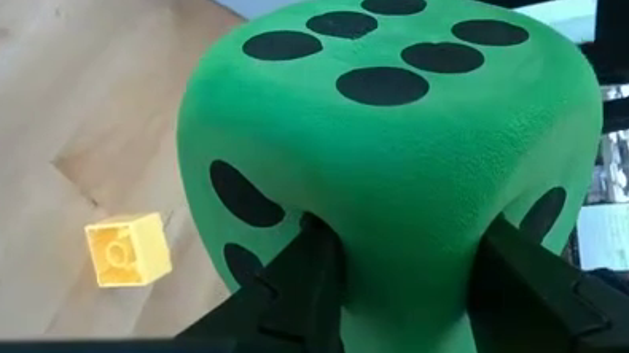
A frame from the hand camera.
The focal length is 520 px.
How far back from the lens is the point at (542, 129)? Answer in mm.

~92 mm

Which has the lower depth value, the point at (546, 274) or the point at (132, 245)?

The point at (546, 274)

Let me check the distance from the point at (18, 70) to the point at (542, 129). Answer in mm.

~236 mm

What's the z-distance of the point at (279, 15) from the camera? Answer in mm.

~130 mm

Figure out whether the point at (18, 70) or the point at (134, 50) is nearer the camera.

The point at (18, 70)

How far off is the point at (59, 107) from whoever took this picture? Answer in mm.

~259 mm

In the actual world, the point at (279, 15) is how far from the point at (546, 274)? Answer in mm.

~90 mm

